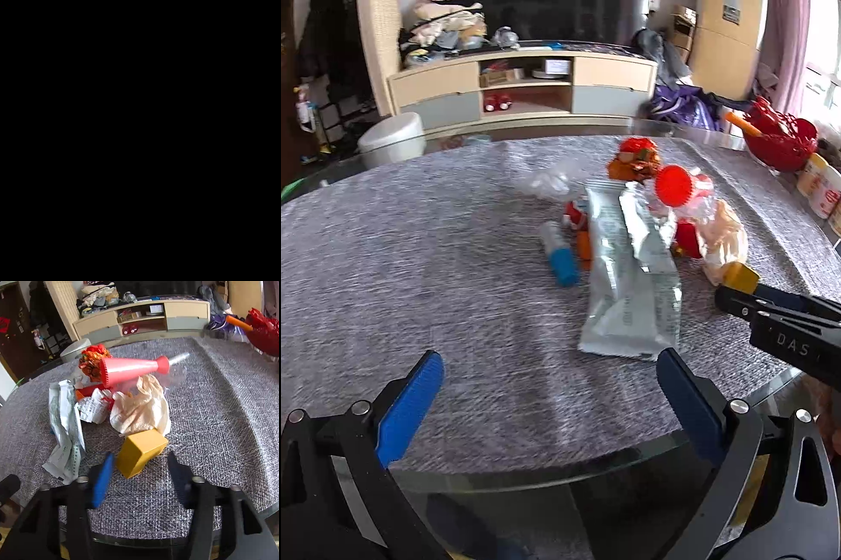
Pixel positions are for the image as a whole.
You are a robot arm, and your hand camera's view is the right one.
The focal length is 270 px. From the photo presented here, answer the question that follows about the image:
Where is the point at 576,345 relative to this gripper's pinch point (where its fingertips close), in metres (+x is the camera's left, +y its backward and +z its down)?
(-0.015, -0.042, 0.010)

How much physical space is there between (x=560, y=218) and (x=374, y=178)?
29.4 cm

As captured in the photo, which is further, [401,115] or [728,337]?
[401,115]

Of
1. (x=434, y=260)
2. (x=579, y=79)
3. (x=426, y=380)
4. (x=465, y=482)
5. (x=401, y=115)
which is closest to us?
(x=426, y=380)

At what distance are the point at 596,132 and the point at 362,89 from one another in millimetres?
1681

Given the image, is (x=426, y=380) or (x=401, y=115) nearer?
(x=426, y=380)

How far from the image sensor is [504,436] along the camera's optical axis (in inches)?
5.29

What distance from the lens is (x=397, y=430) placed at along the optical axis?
64mm

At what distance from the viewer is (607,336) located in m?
0.17

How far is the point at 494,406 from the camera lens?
0.14 metres

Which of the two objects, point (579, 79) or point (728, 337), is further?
point (579, 79)

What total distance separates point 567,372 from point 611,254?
0.08 meters

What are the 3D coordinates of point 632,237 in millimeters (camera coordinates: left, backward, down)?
(-49, -177, -29)

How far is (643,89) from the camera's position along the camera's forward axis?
3.925 feet

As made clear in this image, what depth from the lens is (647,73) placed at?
1.11 metres

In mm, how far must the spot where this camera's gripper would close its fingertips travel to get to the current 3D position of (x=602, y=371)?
52

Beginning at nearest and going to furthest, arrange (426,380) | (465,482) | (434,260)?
1. (426,380)
2. (465,482)
3. (434,260)

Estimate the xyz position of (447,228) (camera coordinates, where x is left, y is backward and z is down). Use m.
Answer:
(0.108, -0.236, -0.049)

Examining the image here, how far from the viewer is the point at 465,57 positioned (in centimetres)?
93.8

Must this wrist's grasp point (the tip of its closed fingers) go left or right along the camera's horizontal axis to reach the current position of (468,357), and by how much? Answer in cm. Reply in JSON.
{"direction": "left", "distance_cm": 5.6}

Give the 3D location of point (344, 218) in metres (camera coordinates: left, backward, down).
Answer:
(0.276, -0.249, -0.079)

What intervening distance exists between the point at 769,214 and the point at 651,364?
31.8cm

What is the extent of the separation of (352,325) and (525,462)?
171 millimetres

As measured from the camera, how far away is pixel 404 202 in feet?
0.86

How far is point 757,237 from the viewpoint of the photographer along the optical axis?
257 millimetres

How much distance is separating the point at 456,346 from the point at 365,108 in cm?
195.1

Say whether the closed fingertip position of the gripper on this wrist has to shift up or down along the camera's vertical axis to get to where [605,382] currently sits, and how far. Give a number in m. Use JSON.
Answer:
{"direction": "down", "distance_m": 0.031}
